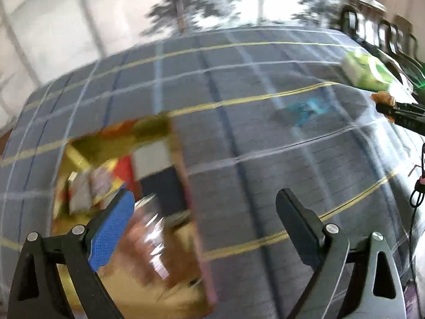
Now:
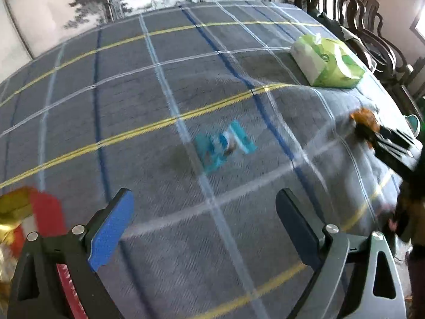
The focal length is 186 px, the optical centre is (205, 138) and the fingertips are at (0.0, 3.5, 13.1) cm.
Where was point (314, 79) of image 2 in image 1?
[356, 82]
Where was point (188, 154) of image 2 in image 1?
[283, 115]
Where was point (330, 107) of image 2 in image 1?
[369, 100]
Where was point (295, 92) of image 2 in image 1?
[345, 88]
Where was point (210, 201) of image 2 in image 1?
[301, 142]
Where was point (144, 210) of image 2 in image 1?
[258, 143]
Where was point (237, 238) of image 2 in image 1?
[321, 167]
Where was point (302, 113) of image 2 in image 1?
[350, 100]
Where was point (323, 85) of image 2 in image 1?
[363, 87]
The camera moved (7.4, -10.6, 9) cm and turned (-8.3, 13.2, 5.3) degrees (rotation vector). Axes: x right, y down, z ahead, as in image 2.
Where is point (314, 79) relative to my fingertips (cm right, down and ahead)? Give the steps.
In image 1: (356, 82)
Lens distortion: too large to triangulate
Estimated depth ≈ 26.2 cm
Right of the camera ≈ 18.3 cm
Down from the camera ≈ -9.8 cm
From the fingertips = (right, down, depth) - fingertips = (18.3, -9.8, 26.2) - (0.0, 3.5, 13.1) = (18.3, -13.3, 13.1) cm
Between the fingers? no
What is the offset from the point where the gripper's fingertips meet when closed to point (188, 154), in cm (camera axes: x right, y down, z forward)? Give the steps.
In image 1: (283, 115)
Lens distortion: small
Corrected for the turn = (283, 115) rotated by (8.3, -13.2, -5.3) degrees = (234, 84)
Disparity in y = 84 - 154 = -70 px
Pixels from centre = 84 - 138 = -54 px
Depth = (focal length · move down - pixels from centre · move ahead) / disparity = (186 · (-10.6) - (-54) · 9) / (-70) = (-1971.6 - (-486)) / (-70) = -1485.6 / (-70) = 21.2 cm
Right of the camera = (x - centre x) · depth / focal length = (188 - 205) · 21.2 / 186 = -1.9 cm
Down from the camera = (y - centre y) · depth / focal length = (154 - 138) · 21.2 / 186 = 1.8 cm
From the fingertips = (right, down, depth) - fingertips = (-1.9, 1.8, 21.2) - (0.0, 3.5, 13.1) = (-1.9, -1.7, 8.1) cm
Between the fingers? no
